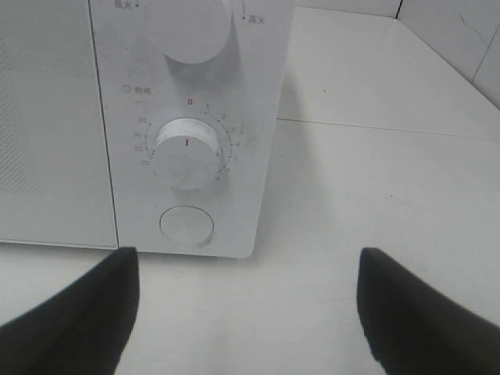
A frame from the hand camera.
Operator: How wide is the round button at pixel 184,224 from the gripper's point of view?
Robot: 1.4 inches.
